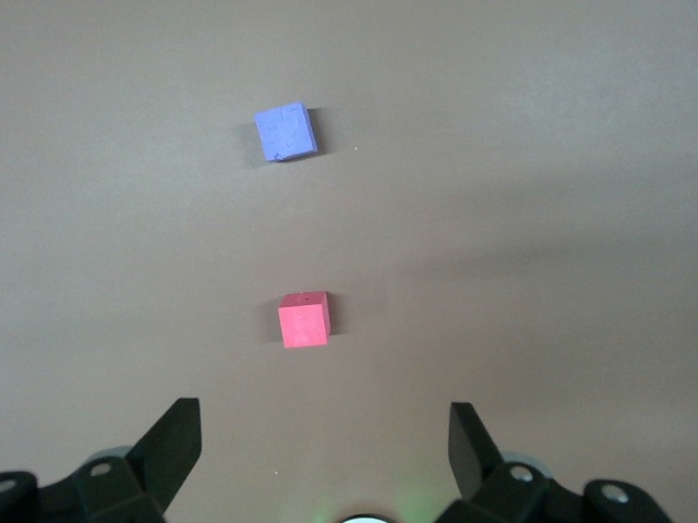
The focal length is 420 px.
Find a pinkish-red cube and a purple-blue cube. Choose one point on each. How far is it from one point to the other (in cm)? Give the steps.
Pinkish-red cube: at (303, 315), depth: about 57.1 cm
Purple-blue cube: at (285, 125), depth: about 51.5 cm
Offset in the image plane: about 23.8 cm
Depth offset = 57.1 - 51.5 = 5.6 cm
Distance = sqrt(offset in the image plane^2 + depth offset^2) = sqrt(23.8^2 + 5.6^2) = 24.4 cm
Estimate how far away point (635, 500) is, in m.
0.094
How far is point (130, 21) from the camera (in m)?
0.544
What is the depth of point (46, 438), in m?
0.690
